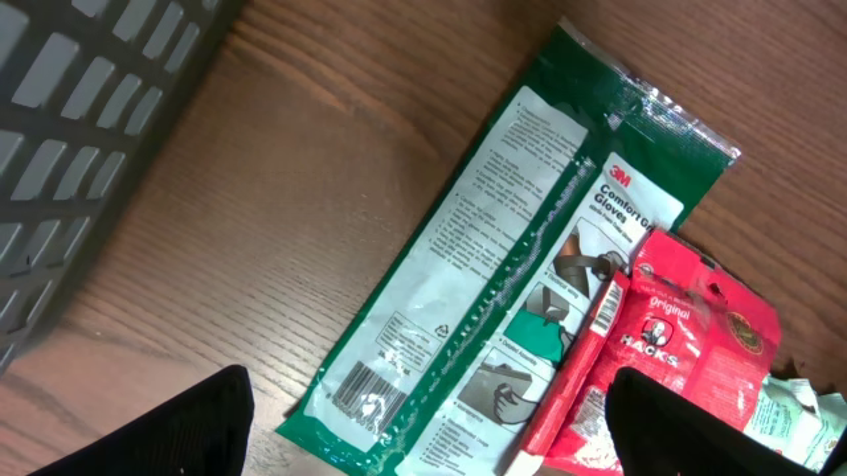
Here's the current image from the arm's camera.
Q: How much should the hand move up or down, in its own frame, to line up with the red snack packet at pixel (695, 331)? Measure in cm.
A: The up/down move of the end effector in its own frame that lines it up with the red snack packet at pixel (695, 331) is 8.5 centimeters down.
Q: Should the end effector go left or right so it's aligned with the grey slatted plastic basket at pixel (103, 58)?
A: From what I can see, left.
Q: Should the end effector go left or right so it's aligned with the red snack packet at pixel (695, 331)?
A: From what I can see, right.
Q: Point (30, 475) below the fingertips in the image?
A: Yes.
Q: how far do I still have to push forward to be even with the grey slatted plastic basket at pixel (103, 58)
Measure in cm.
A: Still 10.2 centimeters.
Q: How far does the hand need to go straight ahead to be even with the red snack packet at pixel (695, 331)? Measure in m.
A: 0.128 meters ahead.
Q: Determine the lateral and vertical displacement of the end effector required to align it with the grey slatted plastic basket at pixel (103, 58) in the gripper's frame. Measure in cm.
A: You'd move 12.1 centimeters to the left and 6.3 centimeters up.
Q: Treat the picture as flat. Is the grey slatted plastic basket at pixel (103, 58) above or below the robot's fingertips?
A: In the picture, the grey slatted plastic basket at pixel (103, 58) is above the robot's fingertips.
